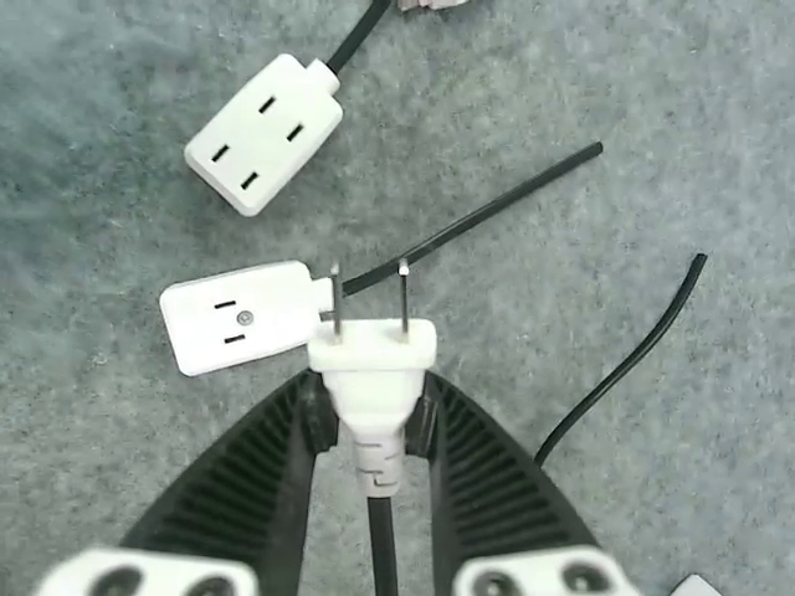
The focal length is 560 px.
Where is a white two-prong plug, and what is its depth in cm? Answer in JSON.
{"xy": [373, 360], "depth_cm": 11.3}
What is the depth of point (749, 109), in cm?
24.5
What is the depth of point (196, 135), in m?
0.178
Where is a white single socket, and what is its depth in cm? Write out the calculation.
Pixel: (232, 323)
Endpoints: (239, 270), (263, 358)
Span in the image = sqrt((263 - 239)^2 + (358 - 270)^2) = 91 px
True span ≈ 3.1 cm
Distance from the camera = focal length * true span / span in the image = 560 * 3.1 / 91 = 19.1 cm
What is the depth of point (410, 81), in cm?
20.6
